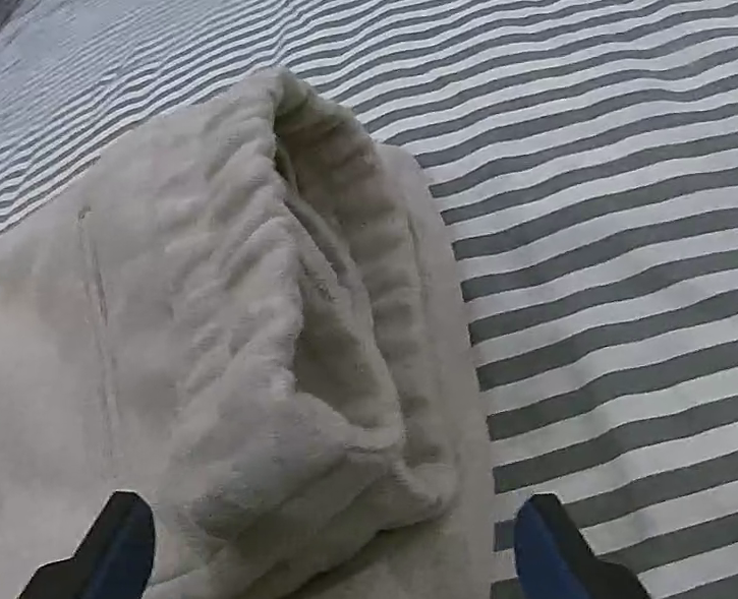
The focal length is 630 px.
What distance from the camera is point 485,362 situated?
0.691 ft

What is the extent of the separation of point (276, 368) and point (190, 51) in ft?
1.267

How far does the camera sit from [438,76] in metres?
0.312

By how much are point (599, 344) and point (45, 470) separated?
0.201 meters

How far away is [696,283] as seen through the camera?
0.637ft

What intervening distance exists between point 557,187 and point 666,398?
0.100 m

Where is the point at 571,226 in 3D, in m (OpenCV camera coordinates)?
(0.077, -0.028, 0.230)

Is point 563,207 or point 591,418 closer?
point 591,418

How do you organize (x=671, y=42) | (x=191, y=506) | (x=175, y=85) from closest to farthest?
(x=191, y=506) → (x=671, y=42) → (x=175, y=85)

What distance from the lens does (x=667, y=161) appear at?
22.7 centimetres

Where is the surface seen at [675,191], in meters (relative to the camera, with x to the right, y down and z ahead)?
(0.118, -0.042, 0.219)

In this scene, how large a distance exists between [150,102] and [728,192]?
1.231ft

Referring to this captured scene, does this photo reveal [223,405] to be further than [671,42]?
No

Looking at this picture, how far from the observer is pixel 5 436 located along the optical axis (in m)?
0.220

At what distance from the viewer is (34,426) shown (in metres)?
0.215

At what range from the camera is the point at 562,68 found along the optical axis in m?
0.284

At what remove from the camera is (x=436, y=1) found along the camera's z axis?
358 millimetres

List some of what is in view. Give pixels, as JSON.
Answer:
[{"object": "pants", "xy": [215, 381]}]
